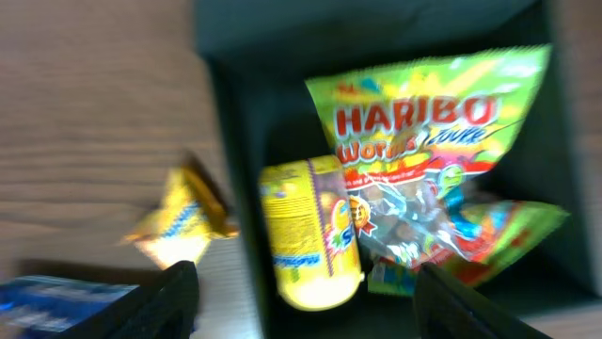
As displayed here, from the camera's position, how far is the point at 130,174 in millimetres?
238

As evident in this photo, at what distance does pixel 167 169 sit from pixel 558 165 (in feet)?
0.865

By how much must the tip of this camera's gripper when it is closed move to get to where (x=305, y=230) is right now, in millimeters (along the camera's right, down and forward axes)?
(2, 1, 83)

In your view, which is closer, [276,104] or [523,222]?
[523,222]

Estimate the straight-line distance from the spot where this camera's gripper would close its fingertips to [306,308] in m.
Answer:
0.104

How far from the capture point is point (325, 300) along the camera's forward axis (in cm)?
18.1

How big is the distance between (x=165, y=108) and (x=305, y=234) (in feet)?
0.493

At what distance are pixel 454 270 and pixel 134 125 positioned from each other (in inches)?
10.13

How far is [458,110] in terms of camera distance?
0.647 ft

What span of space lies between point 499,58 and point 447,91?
0.034 m

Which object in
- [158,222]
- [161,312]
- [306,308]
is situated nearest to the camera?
[161,312]

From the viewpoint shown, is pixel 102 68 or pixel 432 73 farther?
pixel 102 68

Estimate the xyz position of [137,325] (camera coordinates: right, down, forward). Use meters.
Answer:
(-0.036, 0.034, 0.065)

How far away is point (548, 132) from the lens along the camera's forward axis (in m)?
0.182

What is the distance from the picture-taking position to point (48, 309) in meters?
0.213

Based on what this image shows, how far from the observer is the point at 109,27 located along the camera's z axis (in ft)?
0.771

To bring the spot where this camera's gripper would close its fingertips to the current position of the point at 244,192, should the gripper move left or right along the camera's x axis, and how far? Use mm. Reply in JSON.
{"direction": "left", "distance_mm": 40}

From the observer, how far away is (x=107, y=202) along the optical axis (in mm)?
238

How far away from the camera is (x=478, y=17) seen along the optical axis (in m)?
0.183

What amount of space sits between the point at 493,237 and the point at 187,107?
0.235 m

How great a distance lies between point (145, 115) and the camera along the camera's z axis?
237 mm

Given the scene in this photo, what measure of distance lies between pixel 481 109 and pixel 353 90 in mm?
84

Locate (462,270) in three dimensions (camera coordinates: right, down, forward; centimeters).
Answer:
(10.6, 6.7, 20.3)

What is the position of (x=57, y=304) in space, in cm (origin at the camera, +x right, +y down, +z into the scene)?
(-17.5, 9.6, 21.5)

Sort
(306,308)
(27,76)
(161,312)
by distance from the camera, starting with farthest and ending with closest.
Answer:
1. (27,76)
2. (306,308)
3. (161,312)

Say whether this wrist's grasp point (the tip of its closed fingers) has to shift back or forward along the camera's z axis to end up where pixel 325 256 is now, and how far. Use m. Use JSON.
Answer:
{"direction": "forward", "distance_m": 0.083}

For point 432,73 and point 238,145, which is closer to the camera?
point 432,73
